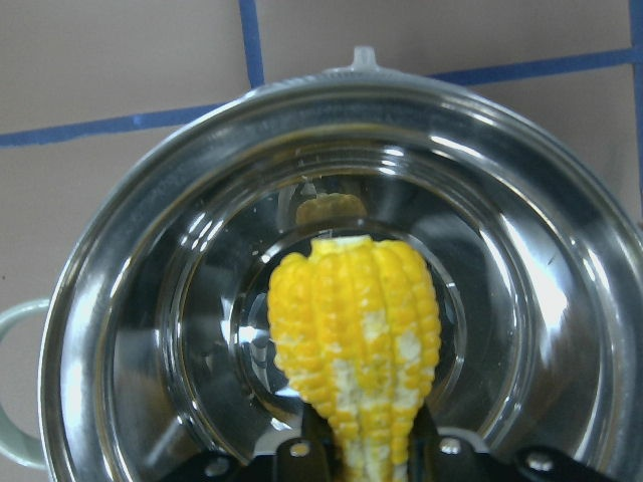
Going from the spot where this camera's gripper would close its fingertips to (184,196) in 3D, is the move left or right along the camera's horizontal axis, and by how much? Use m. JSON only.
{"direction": "left", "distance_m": 0.066}

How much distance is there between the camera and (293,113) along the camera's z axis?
16.9 centimetres

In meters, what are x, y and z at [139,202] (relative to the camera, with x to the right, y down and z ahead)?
(-0.068, -0.015, 0.170)

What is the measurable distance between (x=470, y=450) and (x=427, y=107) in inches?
4.48

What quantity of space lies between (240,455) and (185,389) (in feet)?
0.15

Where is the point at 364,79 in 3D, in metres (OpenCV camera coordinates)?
(0.014, -0.058, 0.165)

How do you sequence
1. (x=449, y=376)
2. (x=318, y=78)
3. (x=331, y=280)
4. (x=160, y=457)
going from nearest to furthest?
(x=331, y=280) < (x=318, y=78) < (x=160, y=457) < (x=449, y=376)

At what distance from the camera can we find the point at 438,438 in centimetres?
12.4

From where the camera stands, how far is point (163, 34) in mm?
290

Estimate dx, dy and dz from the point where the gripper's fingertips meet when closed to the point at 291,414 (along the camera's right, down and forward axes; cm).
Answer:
(-3.1, 4.3, 11.4)

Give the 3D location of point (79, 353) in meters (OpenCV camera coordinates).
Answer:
(-0.092, 0.042, 0.175)

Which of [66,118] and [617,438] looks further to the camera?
[66,118]

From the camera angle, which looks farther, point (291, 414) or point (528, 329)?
point (291, 414)

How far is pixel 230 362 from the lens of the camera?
0.870 ft

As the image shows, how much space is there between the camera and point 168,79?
29.2 centimetres

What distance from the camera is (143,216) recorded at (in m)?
0.17

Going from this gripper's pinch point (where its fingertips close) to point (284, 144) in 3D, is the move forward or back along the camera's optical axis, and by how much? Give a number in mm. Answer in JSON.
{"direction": "forward", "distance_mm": 20}

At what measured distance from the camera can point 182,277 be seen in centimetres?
22.7

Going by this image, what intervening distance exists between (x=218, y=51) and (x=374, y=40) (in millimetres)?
97

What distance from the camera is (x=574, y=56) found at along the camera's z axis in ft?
0.95

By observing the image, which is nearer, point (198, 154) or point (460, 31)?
point (198, 154)

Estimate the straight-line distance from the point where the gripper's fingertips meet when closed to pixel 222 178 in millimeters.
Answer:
101

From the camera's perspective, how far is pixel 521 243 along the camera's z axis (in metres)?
0.22

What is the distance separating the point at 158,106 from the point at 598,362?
0.28 metres

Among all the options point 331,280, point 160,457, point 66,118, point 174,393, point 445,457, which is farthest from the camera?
point 66,118

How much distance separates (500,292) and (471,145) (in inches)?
4.09

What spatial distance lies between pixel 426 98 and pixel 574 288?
103mm
